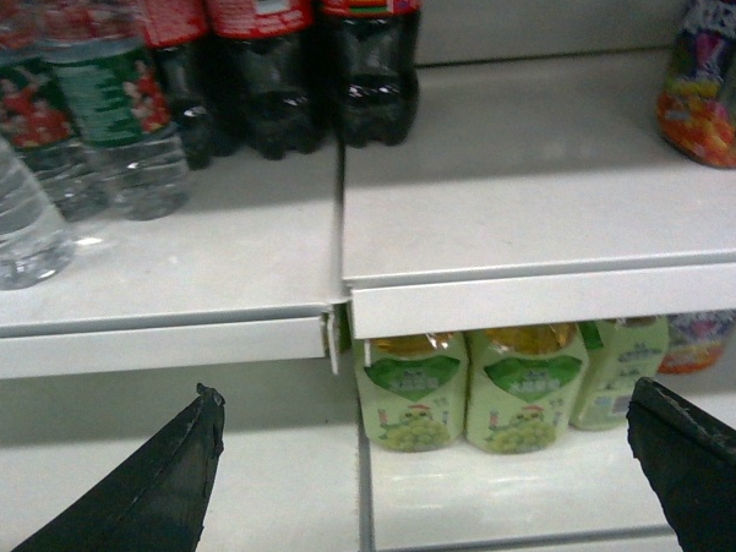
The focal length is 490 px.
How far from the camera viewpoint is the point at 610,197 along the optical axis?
341 millimetres

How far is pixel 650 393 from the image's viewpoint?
0.300 ft

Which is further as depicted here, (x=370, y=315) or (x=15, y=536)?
(x=15, y=536)

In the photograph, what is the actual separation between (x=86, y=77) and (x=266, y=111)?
129mm

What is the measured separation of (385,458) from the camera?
1.506ft

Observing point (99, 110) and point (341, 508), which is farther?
point (341, 508)

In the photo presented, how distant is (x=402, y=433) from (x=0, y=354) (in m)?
0.31

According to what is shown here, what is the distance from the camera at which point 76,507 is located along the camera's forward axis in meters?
0.07

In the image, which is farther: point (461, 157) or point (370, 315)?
point (461, 157)

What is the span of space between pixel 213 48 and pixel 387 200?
175 millimetres

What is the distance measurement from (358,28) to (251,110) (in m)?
0.10

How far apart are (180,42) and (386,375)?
0.957ft

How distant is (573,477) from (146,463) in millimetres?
446

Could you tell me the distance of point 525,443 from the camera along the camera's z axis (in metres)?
0.42

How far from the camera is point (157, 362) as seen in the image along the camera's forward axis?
29.5 centimetres

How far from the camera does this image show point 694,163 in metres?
0.36

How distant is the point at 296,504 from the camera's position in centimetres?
45.6

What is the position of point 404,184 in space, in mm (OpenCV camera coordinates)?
(28, -70, 376)

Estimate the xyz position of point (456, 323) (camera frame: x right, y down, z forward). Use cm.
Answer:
(5.3, 2.8, 29.1)

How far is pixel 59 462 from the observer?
1.687ft

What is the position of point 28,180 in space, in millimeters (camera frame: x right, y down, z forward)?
(-219, -62, 322)
